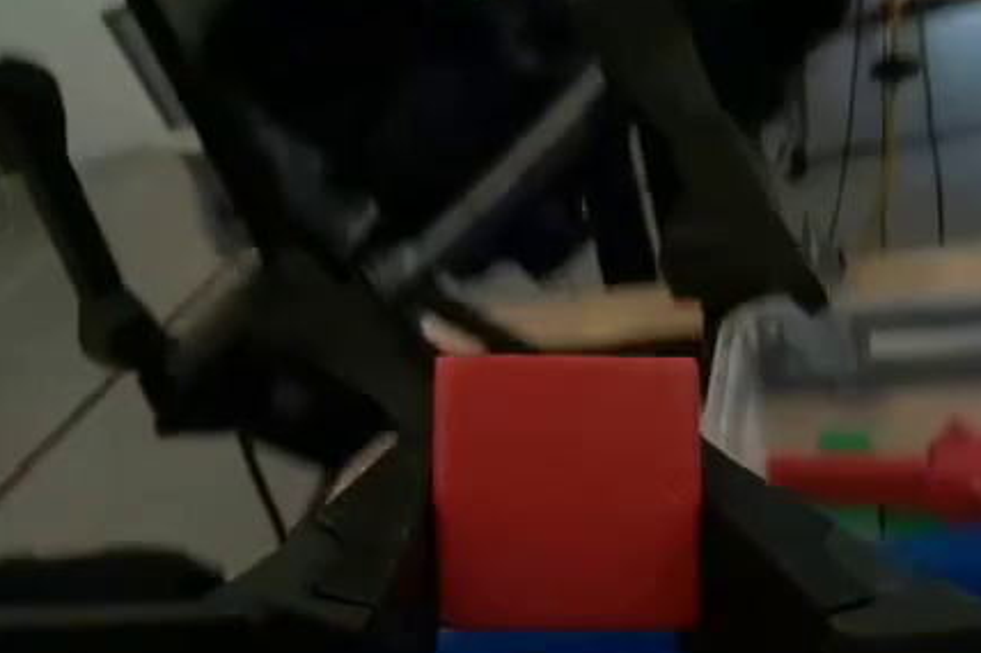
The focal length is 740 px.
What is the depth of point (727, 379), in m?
0.424
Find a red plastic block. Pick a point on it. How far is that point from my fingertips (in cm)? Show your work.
Where the fingertips would meet: at (553, 458), depth ≈ 10.9 cm
Red plastic block: at (567, 445), depth ≈ 8.4 cm
Ahead = object depth - fingertip depth = 8.4 - 10.9 = -2.5 cm
Right of the fingertips ≈ -0.1 cm
Down from the fingertips ≈ -0.6 cm
Straight-line distance = √(ahead² + right² + down²) = √((-2.5)² + (-0.1)² + (-0.6)²) = 2.6 cm
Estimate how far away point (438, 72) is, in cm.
17.6
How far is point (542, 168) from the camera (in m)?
0.182
